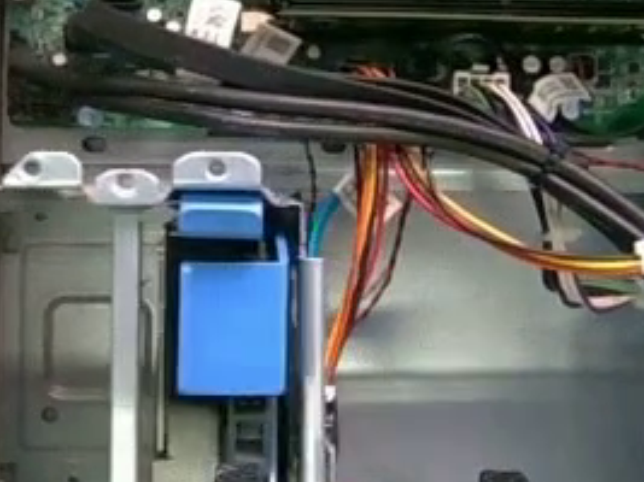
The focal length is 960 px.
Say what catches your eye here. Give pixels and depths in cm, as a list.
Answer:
- thin metal bay wall (312, 432): 20.5 cm

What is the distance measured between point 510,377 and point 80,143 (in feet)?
0.58

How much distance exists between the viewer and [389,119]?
26.4 centimetres

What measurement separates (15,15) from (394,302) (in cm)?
16.7

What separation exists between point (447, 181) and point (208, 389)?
0.18 metres

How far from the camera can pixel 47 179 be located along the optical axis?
0.608 feet

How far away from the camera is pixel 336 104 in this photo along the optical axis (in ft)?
0.85

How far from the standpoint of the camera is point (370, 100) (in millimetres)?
267

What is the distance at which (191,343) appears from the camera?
191mm

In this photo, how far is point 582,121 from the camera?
336mm

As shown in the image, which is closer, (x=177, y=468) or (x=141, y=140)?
(x=177, y=468)

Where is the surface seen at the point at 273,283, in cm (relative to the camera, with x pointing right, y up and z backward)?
(-1.0, -0.8, -19.3)

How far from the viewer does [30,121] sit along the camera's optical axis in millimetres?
319

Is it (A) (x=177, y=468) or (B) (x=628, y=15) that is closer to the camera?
(A) (x=177, y=468)

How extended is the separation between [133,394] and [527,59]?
0.19 metres

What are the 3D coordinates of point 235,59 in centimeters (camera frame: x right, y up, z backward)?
(-2.4, 5.0, -25.8)

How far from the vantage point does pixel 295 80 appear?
10.23 inches

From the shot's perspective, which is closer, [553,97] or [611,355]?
[553,97]
